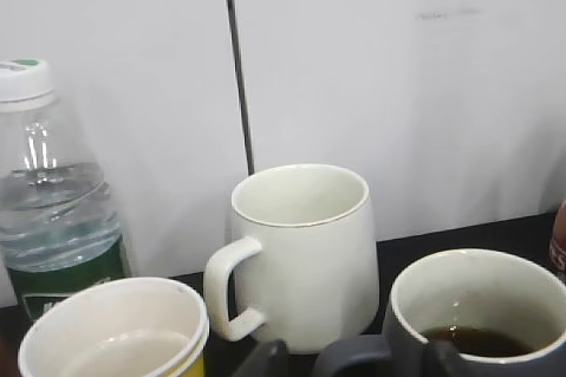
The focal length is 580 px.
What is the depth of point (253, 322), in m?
0.337
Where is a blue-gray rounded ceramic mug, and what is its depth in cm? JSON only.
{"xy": [481, 288], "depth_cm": 28.5}
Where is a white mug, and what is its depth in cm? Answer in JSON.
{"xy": [303, 255], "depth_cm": 31.8}
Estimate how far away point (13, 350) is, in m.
0.360
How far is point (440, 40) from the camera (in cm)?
40.0
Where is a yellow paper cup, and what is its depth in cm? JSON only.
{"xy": [114, 362], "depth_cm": 27.1}
